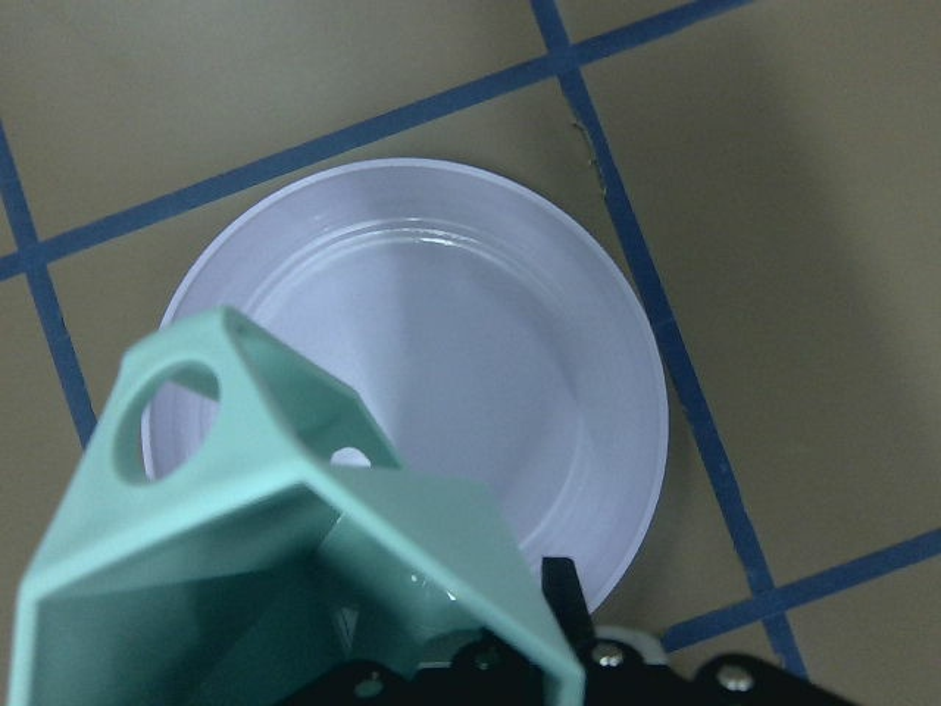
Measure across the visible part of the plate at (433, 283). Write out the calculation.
Real size ≈ 18.4 cm
Edge pixels: (264, 201), (664, 468)
Size in pixels = √((664 - 264)² + (468 - 201)²) = 481 px
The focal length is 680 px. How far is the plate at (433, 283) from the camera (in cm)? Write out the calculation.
Distance = focal length · real size / size in pixels = 680 · 18.4 / 481 = 26.0 cm
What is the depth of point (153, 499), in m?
0.10
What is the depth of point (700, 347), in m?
0.28
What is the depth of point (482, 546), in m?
0.13
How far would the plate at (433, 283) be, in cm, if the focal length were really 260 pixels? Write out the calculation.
Distance = focal length · real size / size in pixels = 260 · 18.4 / 481 = 9.9 cm
